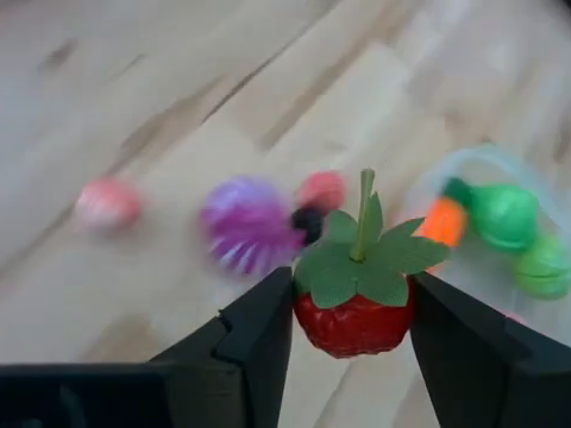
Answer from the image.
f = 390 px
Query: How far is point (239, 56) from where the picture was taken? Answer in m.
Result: Roughly 0.277 m from the viewpoint.
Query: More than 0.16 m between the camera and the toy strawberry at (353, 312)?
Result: No
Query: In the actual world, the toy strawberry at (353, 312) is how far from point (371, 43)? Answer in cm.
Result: They're about 29.1 cm apart.
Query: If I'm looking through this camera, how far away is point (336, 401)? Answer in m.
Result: The camera is 0.240 m from point (336, 401).
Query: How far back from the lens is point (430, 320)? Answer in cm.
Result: Around 8.3 cm.
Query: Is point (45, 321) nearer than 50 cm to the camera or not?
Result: Yes
